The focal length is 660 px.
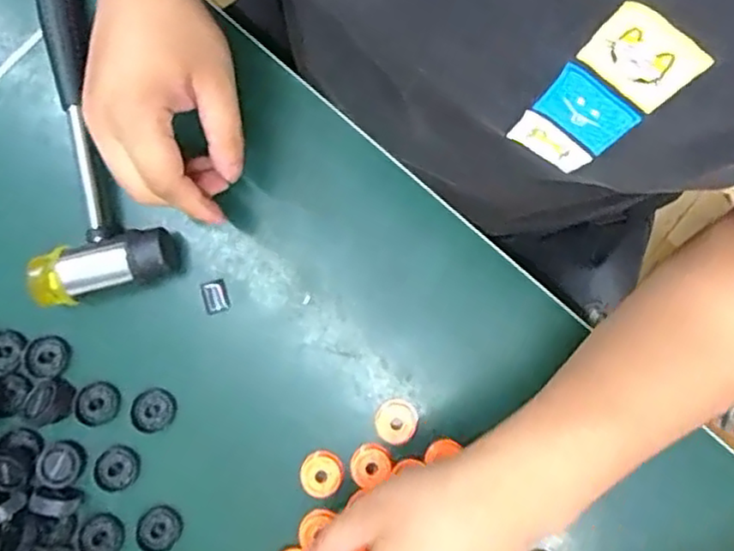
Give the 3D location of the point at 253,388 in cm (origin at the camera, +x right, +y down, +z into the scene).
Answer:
(-6.9, 6.7, 42.9)

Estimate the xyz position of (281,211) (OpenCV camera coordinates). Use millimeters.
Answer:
(-54, -43, 430)

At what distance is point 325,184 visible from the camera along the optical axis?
433 millimetres

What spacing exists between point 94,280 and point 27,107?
5.27 inches

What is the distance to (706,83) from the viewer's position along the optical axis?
0.212 metres

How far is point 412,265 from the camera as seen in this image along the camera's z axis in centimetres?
43.6

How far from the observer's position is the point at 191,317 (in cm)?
43.2

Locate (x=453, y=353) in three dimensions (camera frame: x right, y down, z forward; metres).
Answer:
(0.056, 0.047, 0.427)

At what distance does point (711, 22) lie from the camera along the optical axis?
0.194 metres

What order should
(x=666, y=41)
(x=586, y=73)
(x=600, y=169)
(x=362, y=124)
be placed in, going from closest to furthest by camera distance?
(x=666, y=41) < (x=586, y=73) < (x=600, y=169) < (x=362, y=124)

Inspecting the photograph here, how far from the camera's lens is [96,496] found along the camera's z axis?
0.427 m

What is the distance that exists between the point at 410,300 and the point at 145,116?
0.198m

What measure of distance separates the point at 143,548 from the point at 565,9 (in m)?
0.380

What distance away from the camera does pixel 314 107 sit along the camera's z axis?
16.76 inches

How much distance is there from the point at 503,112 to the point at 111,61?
19.6 cm

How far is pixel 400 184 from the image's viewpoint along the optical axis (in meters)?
0.438

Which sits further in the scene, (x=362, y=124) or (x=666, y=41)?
(x=362, y=124)

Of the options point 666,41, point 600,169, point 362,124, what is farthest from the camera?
point 362,124

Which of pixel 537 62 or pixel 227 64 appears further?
pixel 227 64

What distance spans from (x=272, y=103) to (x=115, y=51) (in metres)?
0.112

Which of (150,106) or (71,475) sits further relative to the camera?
(71,475)

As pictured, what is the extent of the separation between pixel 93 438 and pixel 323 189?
204 mm

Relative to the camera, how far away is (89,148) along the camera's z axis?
41.4 cm
